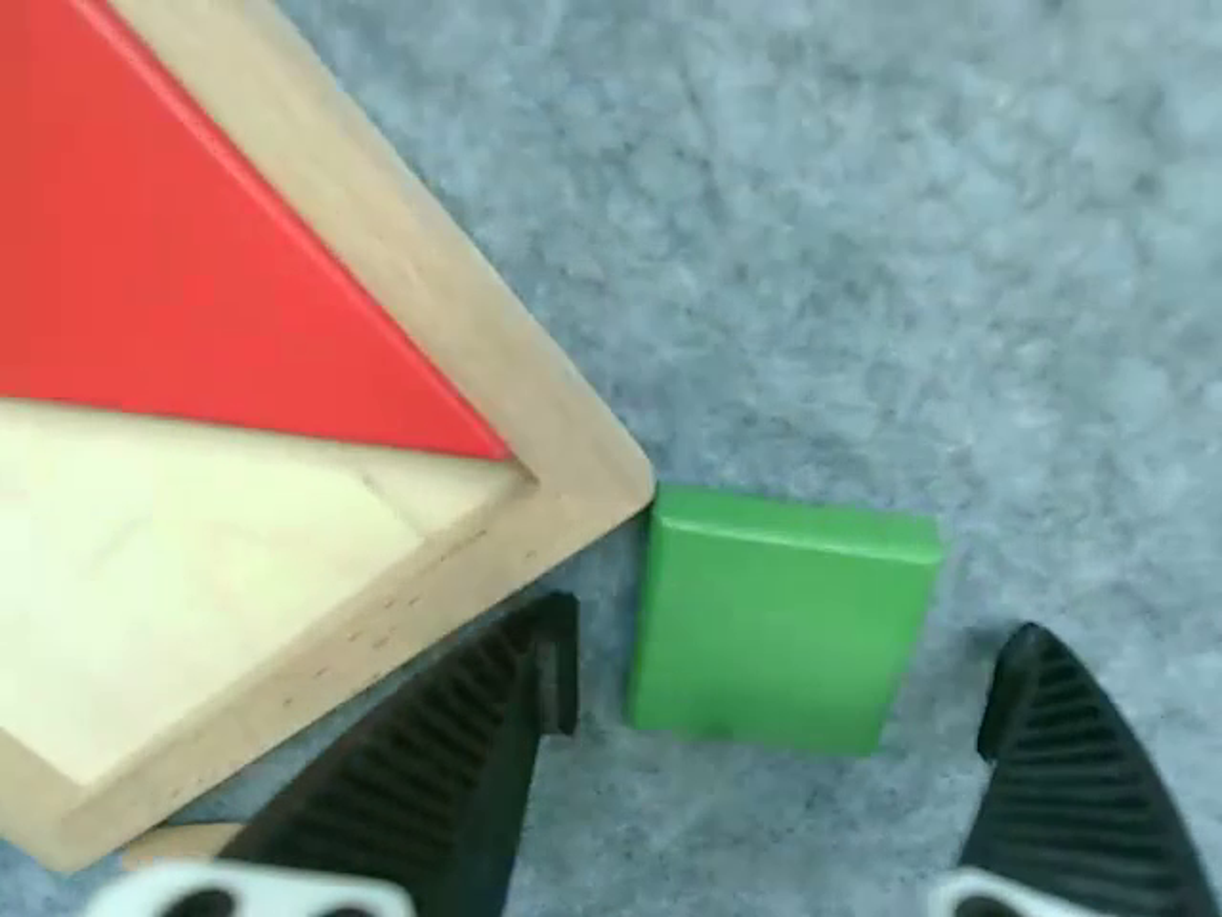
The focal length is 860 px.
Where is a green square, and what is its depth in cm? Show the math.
Location: (783, 610)
Edge pixels: (639, 603), (915, 641)
Size in the image = sqrt((915 - 639)^2 + (641 - 603)^2) = 279 px
Actual size: about 3.6 cm
Depth = focal length * actual size / size in the image = 860 * 3.6 / 279 = 11.1 cm
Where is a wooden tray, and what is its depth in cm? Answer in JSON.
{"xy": [478, 354], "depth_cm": 9.6}
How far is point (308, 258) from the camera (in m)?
0.091
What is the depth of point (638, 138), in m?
0.093
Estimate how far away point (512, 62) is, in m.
0.091
